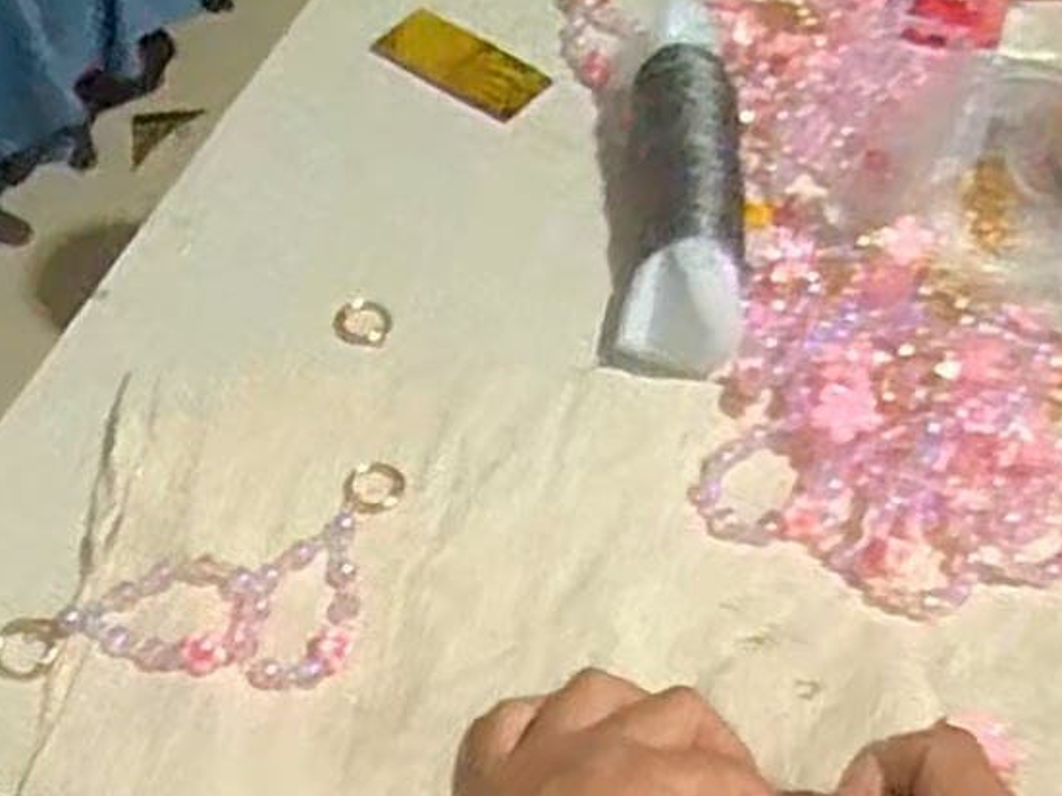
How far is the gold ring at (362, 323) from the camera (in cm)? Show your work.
Endpoints: (332, 323), (393, 323)
True size ~ 2.5 cm
Size in the image = 393 - 332 = 61 px
Focal length ~ 1370 px
Depth = focal length * true size / size in the image = 1370 * 2.5 / 61 = 56.1 cm
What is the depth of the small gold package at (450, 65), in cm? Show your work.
Endpoints: (391, 28), (532, 101)
True size ~ 7.4 cm
Size in the image = sqrt((532 - 391)**2 + (101 - 28)**2) = 159 px
Depth = focal length * true size / size in the image = 1370 * 7.4 / 159 = 63.8 cm
